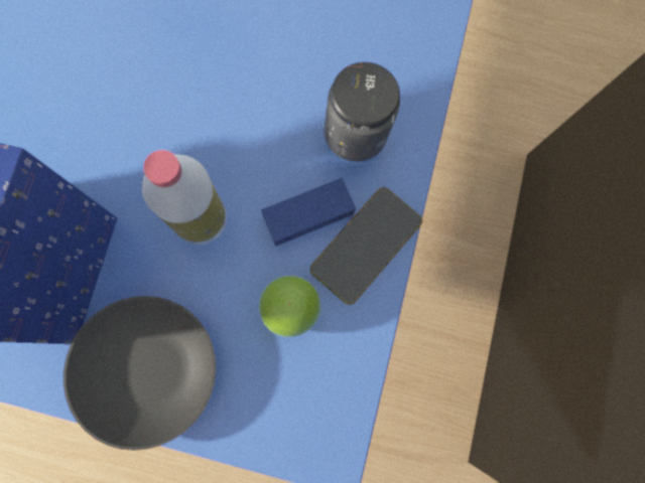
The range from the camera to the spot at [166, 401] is 57.1 centimeters.
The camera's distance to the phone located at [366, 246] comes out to 61.3 centimeters.
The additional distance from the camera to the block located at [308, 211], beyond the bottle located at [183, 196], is 12.3 centimeters.
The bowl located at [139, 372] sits 57.6 centimeters from the camera.
